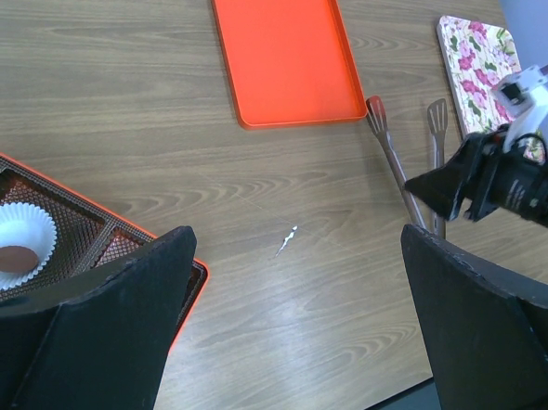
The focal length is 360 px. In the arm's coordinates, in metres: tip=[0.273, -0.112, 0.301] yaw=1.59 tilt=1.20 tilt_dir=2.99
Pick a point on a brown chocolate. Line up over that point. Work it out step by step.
Brown chocolate: pixel (14, 260)
Going straight down, the gripper lands at: (202, 269)
Offset right in the picture ≈ -0.163 m
Offset up in the picture ≈ 0.006 m
Picture right, in the arm's axes = (cos(yaw), sin(yaw)) = (cos(1.59), sin(1.59)) = (-0.019, 1.000)
Picture up, in the arm's axes = (-sin(yaw), cos(yaw)) = (-1.000, -0.019)
Move = offset right * picture right + offset up * picture up = -0.163 * (-0.019, 1.000) + 0.006 * (-1.000, -0.019) = (-0.003, -0.163) m
New position = tip + move = (0.273, -0.112) + (-0.003, -0.163) = (0.270, -0.275) m
Distance to move = sqrt((-0.003)^2 + (-0.163)^2) = 0.163 m
Lined up to begin with (within 0.02 m)? 0.163 >= 0.02, so no
